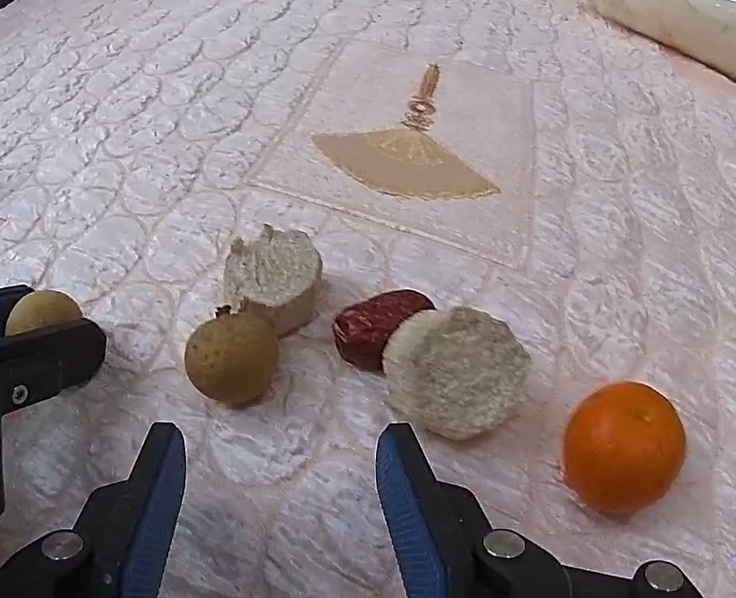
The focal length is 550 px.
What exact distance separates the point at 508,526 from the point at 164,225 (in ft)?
0.49

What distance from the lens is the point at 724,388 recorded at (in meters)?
0.15

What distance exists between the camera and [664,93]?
0.26 metres

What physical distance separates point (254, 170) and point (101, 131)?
3.34 inches

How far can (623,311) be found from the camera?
0.17m

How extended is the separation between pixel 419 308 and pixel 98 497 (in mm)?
94

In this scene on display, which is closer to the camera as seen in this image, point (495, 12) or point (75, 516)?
point (75, 516)

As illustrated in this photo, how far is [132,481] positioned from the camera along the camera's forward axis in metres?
0.09

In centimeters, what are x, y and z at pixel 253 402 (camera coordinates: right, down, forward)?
(-3.0, 2.8, 14.3)

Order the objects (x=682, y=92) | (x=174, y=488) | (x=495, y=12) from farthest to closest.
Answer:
1. (x=495, y=12)
2. (x=682, y=92)
3. (x=174, y=488)

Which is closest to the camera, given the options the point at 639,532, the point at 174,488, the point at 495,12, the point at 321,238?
the point at 174,488

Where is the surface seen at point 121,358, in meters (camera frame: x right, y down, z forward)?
(-0.072, 0.018, 0.150)

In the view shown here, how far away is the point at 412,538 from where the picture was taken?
91 millimetres

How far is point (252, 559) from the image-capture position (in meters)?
0.12

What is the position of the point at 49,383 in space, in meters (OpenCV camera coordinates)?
(-0.077, 0.021, 0.118)

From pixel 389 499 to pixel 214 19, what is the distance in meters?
0.30

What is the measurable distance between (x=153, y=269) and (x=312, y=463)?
86 mm

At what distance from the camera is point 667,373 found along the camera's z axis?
0.496ft

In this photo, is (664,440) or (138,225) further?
(138,225)

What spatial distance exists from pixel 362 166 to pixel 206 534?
0.467 feet

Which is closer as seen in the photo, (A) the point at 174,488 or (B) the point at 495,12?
(A) the point at 174,488

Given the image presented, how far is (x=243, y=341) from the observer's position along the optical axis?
13.3 centimetres

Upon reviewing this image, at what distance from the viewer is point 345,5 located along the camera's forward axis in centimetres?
31.1
